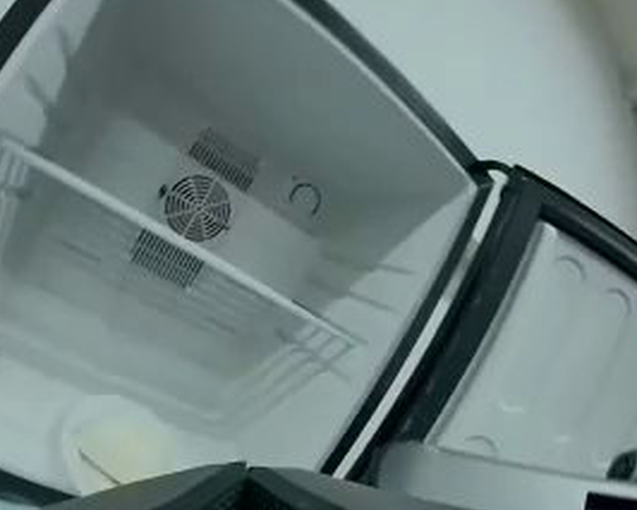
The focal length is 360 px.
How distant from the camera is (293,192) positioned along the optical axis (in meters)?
0.480

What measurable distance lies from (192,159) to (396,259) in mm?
260

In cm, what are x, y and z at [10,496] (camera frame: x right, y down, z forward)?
(-23.0, 18.7, 18.0)

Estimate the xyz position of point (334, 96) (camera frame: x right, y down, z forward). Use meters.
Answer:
(0.017, -0.143, 0.318)

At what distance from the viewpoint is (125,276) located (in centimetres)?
38.4

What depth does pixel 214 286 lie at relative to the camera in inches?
17.38

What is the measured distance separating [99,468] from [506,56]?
1489 mm

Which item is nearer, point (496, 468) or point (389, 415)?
point (496, 468)

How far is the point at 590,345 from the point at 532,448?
102 mm

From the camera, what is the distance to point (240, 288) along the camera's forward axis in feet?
1.506

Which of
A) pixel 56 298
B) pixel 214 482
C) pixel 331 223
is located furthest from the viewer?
pixel 331 223

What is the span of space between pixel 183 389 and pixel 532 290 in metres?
0.414

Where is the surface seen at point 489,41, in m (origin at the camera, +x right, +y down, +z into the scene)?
(0.574, -0.694, 1.078)

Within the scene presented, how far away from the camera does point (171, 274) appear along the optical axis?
0.412 m

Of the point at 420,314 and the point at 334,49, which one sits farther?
the point at 420,314

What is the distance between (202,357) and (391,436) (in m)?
0.270

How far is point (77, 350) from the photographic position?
1.183 feet

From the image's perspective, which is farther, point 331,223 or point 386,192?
point 331,223

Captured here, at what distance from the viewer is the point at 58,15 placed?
17.0cm

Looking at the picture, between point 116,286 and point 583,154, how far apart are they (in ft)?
6.119

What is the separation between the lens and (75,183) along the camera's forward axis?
21.4 cm

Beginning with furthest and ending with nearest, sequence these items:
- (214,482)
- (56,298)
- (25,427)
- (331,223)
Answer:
(331,223) > (56,298) > (25,427) > (214,482)

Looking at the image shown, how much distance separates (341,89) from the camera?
30.6 centimetres
